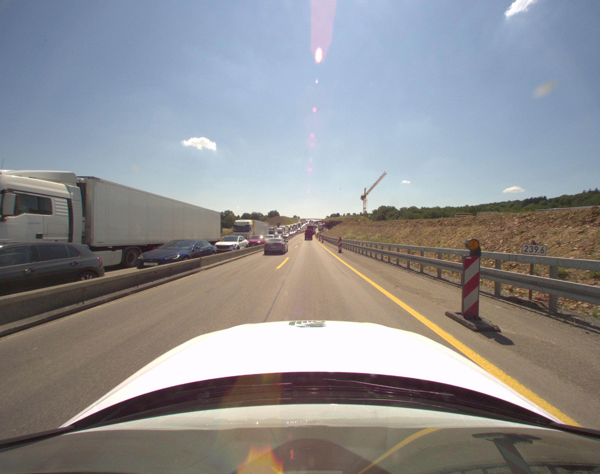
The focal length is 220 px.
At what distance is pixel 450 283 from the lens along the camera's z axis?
7.66m

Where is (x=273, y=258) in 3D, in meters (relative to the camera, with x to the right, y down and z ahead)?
(-2.12, 1.57, 15.34)

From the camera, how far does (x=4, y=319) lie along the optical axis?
3.53 meters

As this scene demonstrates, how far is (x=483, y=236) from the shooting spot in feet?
51.1

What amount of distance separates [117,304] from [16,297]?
1684 mm

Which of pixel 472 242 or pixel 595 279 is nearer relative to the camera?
pixel 595 279

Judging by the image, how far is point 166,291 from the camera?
6.35 metres

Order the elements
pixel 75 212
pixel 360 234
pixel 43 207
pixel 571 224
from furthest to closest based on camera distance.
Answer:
pixel 360 234
pixel 571 224
pixel 75 212
pixel 43 207

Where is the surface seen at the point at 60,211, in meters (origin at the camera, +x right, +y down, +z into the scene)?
(-8.70, -0.86, 8.02)

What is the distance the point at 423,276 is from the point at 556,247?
736cm

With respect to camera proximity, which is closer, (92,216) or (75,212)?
(75,212)

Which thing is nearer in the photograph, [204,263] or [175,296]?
[175,296]

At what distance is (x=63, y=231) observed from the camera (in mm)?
8080

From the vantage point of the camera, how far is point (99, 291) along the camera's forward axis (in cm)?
512

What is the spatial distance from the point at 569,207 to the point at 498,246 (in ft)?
18.8

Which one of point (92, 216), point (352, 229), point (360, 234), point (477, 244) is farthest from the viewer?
point (352, 229)

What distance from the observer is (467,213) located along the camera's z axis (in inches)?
899

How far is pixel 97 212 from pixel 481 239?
21.5m

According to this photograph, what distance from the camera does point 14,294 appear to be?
439 cm

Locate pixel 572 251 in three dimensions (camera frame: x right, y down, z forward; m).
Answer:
(11.61, 0.70, 9.72)

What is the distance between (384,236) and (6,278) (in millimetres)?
34661

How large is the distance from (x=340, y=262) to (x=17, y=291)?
38.4 ft

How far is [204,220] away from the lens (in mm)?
19068
